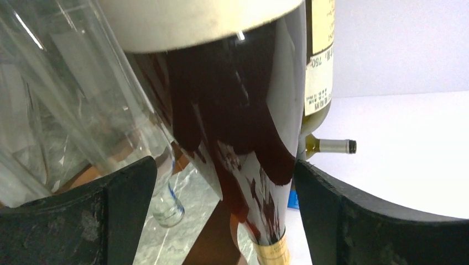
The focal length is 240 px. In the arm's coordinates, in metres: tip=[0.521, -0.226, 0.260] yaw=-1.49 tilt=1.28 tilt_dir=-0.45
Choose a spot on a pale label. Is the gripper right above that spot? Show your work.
Pale label: at (318, 84)
Going straight down, the gripper lands at: (45, 156)
Offset right in the image ≈ 0.042 m
Offset up in the image ≈ 0.054 m
Image right, in the arm's axes = (cos(yaw), sin(yaw)) = (cos(-1.49), sin(-1.49)) = (0.081, -0.997)
Image up, in the arm's axes = (-sin(yaw), cos(yaw)) = (0.997, 0.081)
Move = offset right · image right + offset up · image up = 0.042 · (0.081, -0.997) + 0.054 · (0.997, 0.081) = (0.057, -0.037) m
Goal = tip + move = (0.521, -0.226) + (0.057, -0.037) = (0.578, -0.263) m
Distance to move = √(0.057² + (-0.037)²) = 0.068 m
Lined up (within 0.02 m)? 0.068 ≥ 0.02, so no
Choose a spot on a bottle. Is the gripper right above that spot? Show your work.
Bottle: at (215, 53)
Going straight down, the gripper lands at: (45, 156)
Offset right in the image ≈ -0.070 m (measured in the arm's xy plane; from this camera angle, the point appears right of the landing spot)
Offset up in the image ≈ 0.035 m
Image right, in the arm's axes = (cos(yaw), sin(yaw)) = (cos(-1.49), sin(-1.49)) = (0.081, -0.997)
Image up, in the arm's axes = (-sin(yaw), cos(yaw)) = (0.997, 0.081)
Move = offset right · image right + offset up · image up = -0.070 · (0.081, -0.997) + 0.035 · (0.997, 0.081) = (0.029, 0.073) m
Goal = tip + move = (0.521, -0.226) + (0.029, 0.073) = (0.550, -0.153) m
Distance to move = √(0.029² + 0.073²) = 0.079 m
Lined up (within 0.02 m)? 0.079 ≥ 0.02, so no
